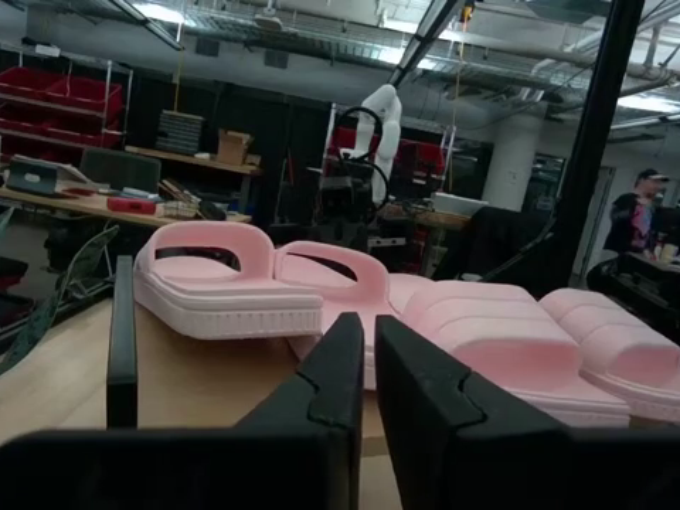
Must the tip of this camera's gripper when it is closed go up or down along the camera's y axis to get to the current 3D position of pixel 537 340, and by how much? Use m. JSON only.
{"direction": "down", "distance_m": 0.033}

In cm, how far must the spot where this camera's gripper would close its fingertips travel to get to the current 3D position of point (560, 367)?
21.5

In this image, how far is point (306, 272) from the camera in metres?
0.362

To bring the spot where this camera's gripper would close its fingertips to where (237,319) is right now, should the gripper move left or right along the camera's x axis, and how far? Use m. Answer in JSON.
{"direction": "left", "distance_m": 0.060}

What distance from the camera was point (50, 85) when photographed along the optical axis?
15.279 feet

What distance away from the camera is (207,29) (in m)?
4.960

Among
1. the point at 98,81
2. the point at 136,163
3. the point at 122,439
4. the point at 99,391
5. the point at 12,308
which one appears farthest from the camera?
the point at 98,81

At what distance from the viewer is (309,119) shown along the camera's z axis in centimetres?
519.4

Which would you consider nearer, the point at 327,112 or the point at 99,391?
the point at 99,391

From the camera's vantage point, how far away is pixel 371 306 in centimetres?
36.6

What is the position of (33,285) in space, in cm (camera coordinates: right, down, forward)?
(-185.5, 18.4, 269.1)

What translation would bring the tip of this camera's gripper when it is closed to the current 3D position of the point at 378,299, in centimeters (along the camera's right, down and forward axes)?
(2.4, 1.6, 26.4)

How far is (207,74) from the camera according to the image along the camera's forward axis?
5038mm

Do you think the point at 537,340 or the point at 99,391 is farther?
the point at 99,391

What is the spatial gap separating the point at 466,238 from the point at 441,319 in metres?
2.431

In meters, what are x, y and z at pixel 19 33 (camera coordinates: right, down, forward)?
(-3.270, -2.258, 4.539)

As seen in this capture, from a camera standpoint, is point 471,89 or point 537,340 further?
point 471,89

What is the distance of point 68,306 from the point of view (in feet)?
2.196

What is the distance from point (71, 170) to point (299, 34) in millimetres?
3516

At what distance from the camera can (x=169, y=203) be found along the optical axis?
2.451m

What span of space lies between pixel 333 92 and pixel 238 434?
5479 mm

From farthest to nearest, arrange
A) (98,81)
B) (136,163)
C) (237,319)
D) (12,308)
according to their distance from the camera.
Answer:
(98,81)
(136,163)
(12,308)
(237,319)

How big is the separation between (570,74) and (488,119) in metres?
0.976

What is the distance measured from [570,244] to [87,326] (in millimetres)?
747

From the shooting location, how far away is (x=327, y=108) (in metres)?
5.214

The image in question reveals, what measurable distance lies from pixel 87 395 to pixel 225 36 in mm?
5325

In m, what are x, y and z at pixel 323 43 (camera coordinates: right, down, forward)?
(-0.185, -2.338, 5.065)
